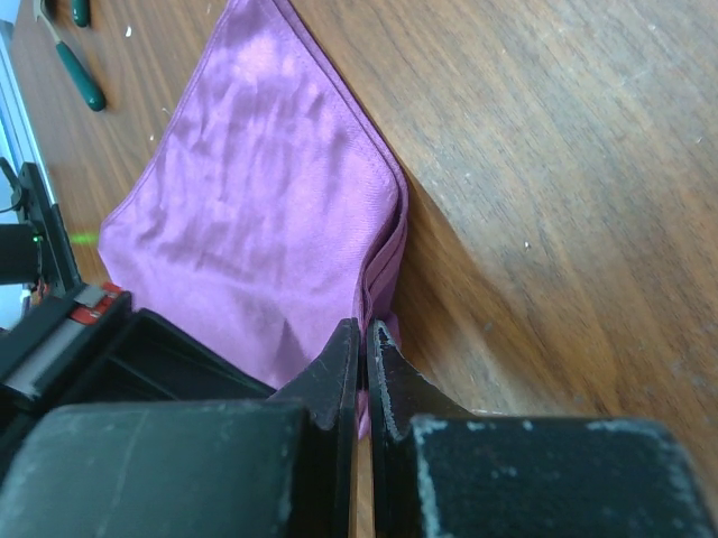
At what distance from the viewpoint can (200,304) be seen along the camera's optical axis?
0.29 meters

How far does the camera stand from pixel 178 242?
305mm

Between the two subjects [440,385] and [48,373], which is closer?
[48,373]

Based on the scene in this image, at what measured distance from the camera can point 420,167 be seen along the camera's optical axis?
185mm

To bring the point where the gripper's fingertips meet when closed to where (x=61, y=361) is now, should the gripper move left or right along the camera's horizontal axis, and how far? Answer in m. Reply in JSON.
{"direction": "left", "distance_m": 0.101}

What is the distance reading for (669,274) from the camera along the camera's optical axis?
0.13 m

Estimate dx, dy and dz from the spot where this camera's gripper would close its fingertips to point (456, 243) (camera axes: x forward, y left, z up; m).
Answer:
(0.028, -0.037, 0.031)

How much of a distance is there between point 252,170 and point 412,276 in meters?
0.12

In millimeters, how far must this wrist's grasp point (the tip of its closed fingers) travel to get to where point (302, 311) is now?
89

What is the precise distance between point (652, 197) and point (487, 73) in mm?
73

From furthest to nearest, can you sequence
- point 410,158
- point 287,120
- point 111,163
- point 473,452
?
1. point 111,163
2. point 287,120
3. point 410,158
4. point 473,452

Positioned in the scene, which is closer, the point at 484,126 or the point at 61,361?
the point at 61,361

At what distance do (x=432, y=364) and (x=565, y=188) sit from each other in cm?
8.8

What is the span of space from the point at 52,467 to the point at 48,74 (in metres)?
0.55

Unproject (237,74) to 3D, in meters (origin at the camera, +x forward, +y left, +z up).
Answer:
(0.253, 0.075, 0.116)

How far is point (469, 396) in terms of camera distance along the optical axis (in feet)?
0.59

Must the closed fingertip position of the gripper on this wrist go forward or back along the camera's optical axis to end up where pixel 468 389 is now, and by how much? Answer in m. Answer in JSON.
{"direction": "forward", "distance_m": 0.031}

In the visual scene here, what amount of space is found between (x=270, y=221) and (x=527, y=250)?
0.460ft

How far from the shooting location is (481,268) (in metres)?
0.17

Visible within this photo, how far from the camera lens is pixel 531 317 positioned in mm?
162

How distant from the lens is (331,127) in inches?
8.33

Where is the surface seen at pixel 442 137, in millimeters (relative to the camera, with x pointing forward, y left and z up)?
(177, -30, 56)

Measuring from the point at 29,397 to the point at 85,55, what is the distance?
0.37 m

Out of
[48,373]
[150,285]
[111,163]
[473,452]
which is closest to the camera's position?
[473,452]

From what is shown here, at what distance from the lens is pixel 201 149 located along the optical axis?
281 mm

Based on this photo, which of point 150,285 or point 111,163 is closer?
point 150,285

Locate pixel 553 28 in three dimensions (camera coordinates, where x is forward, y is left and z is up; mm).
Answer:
(148, -63, 84)
